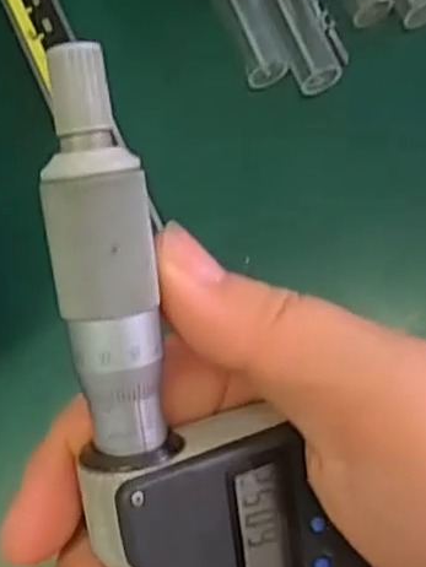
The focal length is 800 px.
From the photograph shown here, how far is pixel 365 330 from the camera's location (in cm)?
14.2

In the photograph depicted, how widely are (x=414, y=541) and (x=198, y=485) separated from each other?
0.128ft

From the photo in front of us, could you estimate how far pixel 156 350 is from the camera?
144 mm

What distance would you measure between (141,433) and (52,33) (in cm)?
16.0

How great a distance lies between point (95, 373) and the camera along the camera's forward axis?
141mm

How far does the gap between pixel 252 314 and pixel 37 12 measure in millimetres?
160

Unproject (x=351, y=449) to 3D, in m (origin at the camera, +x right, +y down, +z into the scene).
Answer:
(0.025, 0.030, 0.141)

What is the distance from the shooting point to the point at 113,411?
14.3cm

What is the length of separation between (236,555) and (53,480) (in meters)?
0.038

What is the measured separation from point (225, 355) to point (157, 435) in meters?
0.020

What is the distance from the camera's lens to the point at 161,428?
0.147m

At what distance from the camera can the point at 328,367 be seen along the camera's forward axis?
140mm

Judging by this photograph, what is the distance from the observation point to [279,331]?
141 mm

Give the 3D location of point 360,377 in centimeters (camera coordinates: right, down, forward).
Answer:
(2.5, 1.7, 13.8)

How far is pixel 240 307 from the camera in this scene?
143mm

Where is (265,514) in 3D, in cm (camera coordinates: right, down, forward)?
(1.1, 4.6, 15.5)

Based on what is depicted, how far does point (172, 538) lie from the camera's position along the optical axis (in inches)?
5.48

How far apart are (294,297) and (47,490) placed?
0.059 m
